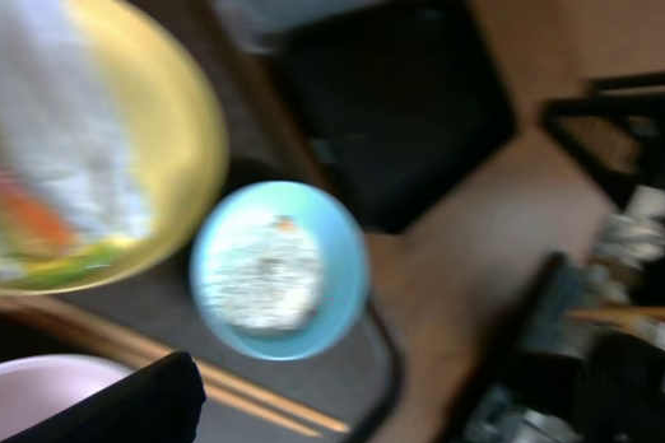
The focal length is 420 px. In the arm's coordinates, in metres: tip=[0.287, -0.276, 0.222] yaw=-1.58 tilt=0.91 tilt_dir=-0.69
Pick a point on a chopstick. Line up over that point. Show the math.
Chopstick: pixel (122, 339)
Spot straight below the gripper: (168, 334)
Error right in the image ≈ -0.026 m
Error up in the image ≈ -0.002 m
Image right, in the arm's axes = (cos(yaw), sin(yaw)) = (cos(-1.58), sin(-1.58)) = (-0.009, -1.000)
Image up, in the arm's axes = (-sin(yaw), cos(yaw)) = (1.000, -0.009)
Move = error right · image right + error up · image up = -0.026 · (-0.009, -1.000) + (-0.002) · (1.000, -0.009) = (-0.002, 0.026) m
Target = tip + move = (0.287, -0.276) + (-0.002, 0.026) = (0.285, -0.250) m
Distance to move = √((-0.002)² + 0.026²) = 0.026 m
Lined up to begin with (within 0.02 m)? 0.026 ≥ 0.02, so no
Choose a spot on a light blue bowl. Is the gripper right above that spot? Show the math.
Light blue bowl: pixel (280, 197)
Spot straight below the gripper: (168, 334)
Error right in the image ≈ 0.057 m
Error up in the image ≈ 0.096 m
Image right, in the arm's axes = (cos(yaw), sin(yaw)) = (cos(-1.58), sin(-1.58)) = (-0.009, -1.000)
Image up, in the arm's axes = (-sin(yaw), cos(yaw)) = (1.000, -0.009)
Move = error right · image right + error up · image up = 0.057 · (-0.009, -1.000) + 0.096 · (1.000, -0.009) = (0.095, -0.058) m
Target = tip + move = (0.287, -0.276) + (0.095, -0.058) = (0.382, -0.334) m
Distance to move = √(0.095² + (-0.058)²) = 0.111 m
Lined up (within 0.02 m)? 0.111 ≥ 0.02, so no
